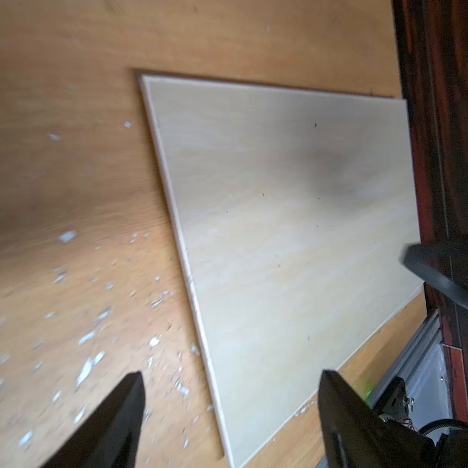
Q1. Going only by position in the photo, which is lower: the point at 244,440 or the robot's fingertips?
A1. the point at 244,440

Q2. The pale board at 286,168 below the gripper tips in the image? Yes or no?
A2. no

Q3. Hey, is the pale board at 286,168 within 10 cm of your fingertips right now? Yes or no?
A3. no

